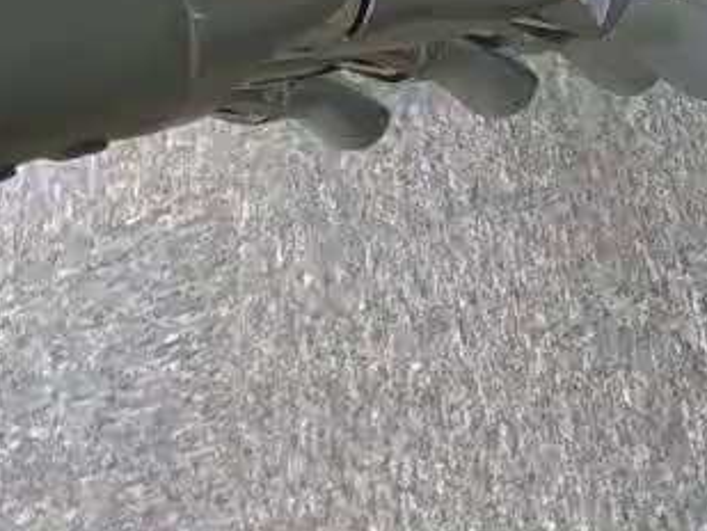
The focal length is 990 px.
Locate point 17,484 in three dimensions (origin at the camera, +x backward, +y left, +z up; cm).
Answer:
(-93.0, 29.5, -19.7)

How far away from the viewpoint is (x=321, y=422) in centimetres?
77.9

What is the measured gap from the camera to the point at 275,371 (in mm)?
822

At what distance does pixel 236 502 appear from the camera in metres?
0.792

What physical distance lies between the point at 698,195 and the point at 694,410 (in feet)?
0.517

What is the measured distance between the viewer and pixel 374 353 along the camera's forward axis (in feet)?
2.547

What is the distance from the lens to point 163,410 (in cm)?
87.1

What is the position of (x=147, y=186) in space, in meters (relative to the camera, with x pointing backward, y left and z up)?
(-0.993, 0.191, 0.074)

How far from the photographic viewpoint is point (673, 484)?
60.8cm

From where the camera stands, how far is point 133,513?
0.844 metres

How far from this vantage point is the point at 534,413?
682 millimetres

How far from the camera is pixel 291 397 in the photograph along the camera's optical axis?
31.64 inches

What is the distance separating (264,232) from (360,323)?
146 mm

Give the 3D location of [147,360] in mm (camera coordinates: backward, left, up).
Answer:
(-903, 176, -85)
